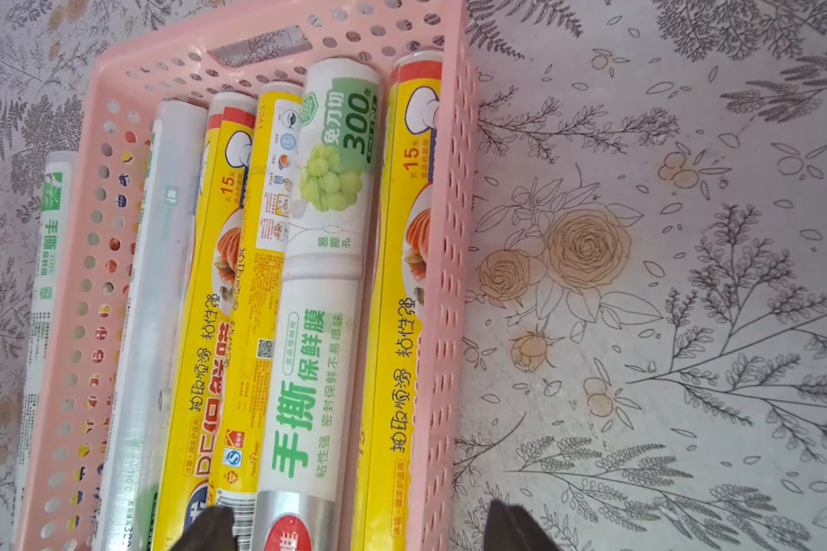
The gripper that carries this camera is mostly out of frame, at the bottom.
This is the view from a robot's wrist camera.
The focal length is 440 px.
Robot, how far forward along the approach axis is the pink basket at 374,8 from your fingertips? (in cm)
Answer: 19.1 centimetres.
